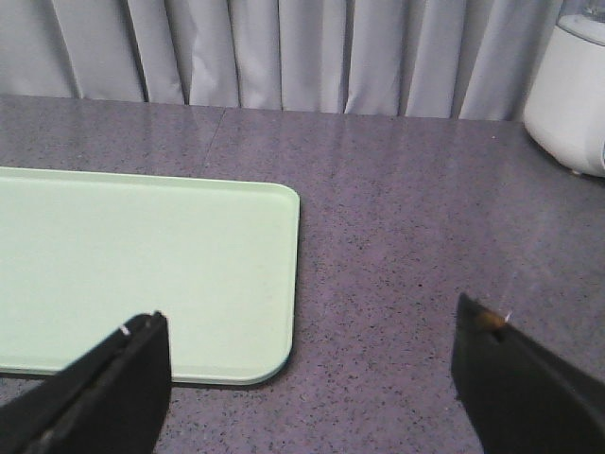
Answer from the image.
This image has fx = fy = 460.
(1) Operator question: is the tray at [101, 248] to the gripper's left in this view? (Y/N)
Solution: Y
(2) What is the forward (approach-axis) distance from the jaw tips to the tray at [101, 248]? Reply in plain English.
Solution: The forward offset of the tray at [101, 248] from the gripper's fingertips along the approach axis is 298 millimeters.
